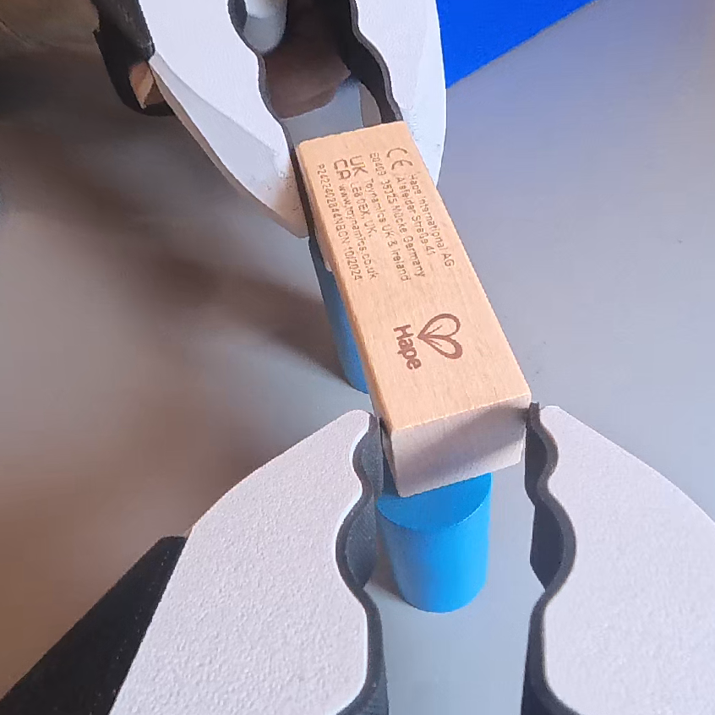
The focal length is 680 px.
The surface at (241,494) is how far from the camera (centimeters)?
Estimated at 10.4 centimetres.

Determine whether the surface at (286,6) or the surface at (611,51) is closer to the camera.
The surface at (286,6) is in front.

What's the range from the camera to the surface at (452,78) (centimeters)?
34.8 centimetres, roughly.

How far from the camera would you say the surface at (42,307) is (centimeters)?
The camera is 29.5 centimetres from the surface at (42,307).

